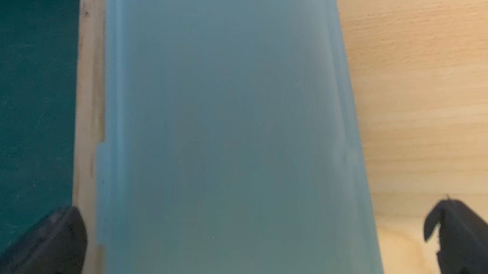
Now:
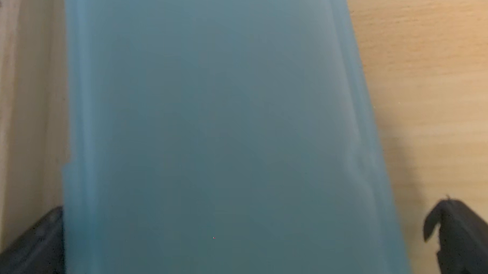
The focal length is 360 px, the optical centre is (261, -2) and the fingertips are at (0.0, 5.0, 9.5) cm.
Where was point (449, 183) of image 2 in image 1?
[458, 157]
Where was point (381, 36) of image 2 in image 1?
[398, 35]
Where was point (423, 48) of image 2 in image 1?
[435, 44]
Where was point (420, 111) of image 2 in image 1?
[433, 97]
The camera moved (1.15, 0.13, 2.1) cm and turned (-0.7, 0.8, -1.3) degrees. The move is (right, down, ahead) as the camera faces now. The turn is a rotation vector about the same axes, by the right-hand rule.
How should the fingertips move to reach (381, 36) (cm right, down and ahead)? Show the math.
In image 1: (398, 35)
Lens distortion: small, but non-square pixels can throw off triangulation
Depth ≈ 12.8 cm
Right of the camera = (x − centre x) × depth / focal length = (381 − 261) × 12.8 / 360 = 4.3 cm
Down from the camera = (y − centre y) × depth / focal length = (36 − (-2)) × 12.8 / 360 = 1.4 cm
Offset = (right, down, depth) − fingertips = (4.3, 1.4, 12.8) − (0.0, 5.0, 9.5) = (4.3, -3.6, 3.3) cm
Is that point where the fingertips would close? no
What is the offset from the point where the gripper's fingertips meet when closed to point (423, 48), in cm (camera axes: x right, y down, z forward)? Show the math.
In image 1: (435, 44)
Lens distortion: small
With the camera's turn undone = (435, 44) rotated by (0.7, -0.8, 1.3) degrees = (428, 43)
Shift in x = 428 − 423 = 5 px, too small to triangulate
Depth ≈ 12.7 cm
Right of the camera = (x − centre x) × depth / focal length = (423 − 261) × 12.7 / 360 = 5.7 cm
Down from the camera = (y − centre y) × depth / focal length = (48 − (-2)) × 12.7 / 360 = 1.8 cm
Offset = (right, down, depth) − fingertips = (5.7, 1.8, 12.7) − (0.0, 5.0, 9.5) = (5.7, -3.2, 3.2) cm
Is that point where the fingertips would close? no
